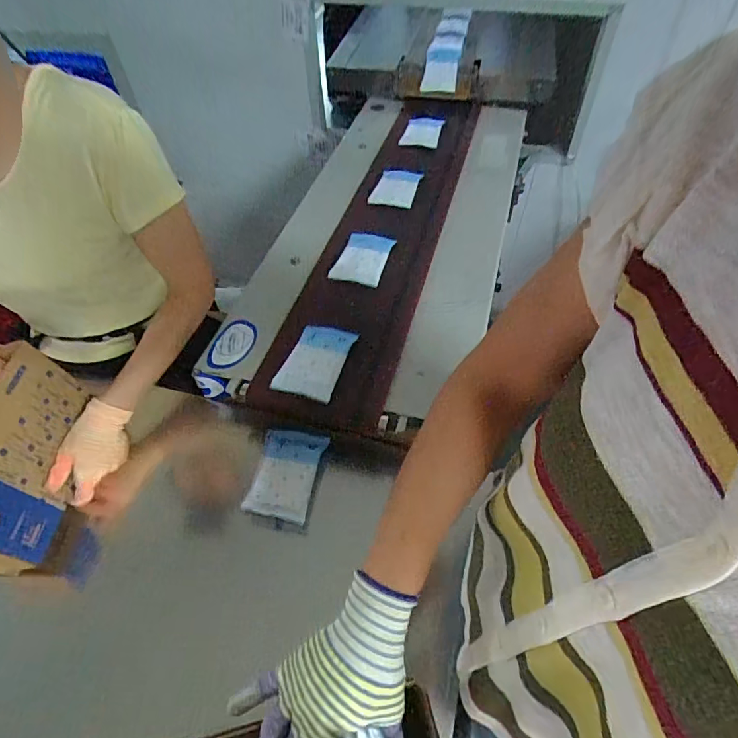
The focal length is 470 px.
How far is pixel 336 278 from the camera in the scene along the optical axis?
0.83m

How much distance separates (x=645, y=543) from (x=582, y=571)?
53mm

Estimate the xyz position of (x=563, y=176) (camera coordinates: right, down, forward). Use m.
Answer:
(0.609, -0.602, 1.473)

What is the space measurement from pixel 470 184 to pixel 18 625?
1.30 m

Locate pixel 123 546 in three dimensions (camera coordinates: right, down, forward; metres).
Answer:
(-0.456, 0.331, 0.878)

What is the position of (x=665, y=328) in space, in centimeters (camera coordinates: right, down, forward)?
(14.1, -1.9, 22.4)

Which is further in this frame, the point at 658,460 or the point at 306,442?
the point at 306,442

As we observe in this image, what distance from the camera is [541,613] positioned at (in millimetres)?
312

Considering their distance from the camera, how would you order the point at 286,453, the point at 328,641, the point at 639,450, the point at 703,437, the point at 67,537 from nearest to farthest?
the point at 703,437
the point at 639,450
the point at 328,641
the point at 286,453
the point at 67,537

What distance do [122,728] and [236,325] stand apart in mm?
683

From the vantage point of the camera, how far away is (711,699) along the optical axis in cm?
19.8

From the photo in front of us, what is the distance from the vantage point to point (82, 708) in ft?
2.48

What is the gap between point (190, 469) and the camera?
1027mm

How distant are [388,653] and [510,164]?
1.40m

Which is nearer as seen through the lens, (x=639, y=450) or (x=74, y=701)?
(x=639, y=450)

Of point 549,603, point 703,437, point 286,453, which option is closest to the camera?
point 703,437

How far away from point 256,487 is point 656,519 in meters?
0.53

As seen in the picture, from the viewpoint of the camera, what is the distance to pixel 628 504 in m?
0.23

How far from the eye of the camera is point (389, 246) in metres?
0.87

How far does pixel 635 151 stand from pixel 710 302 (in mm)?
95

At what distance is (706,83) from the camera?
0.707 ft

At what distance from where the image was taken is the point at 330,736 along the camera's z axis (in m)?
0.34

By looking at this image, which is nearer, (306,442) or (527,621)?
(527,621)
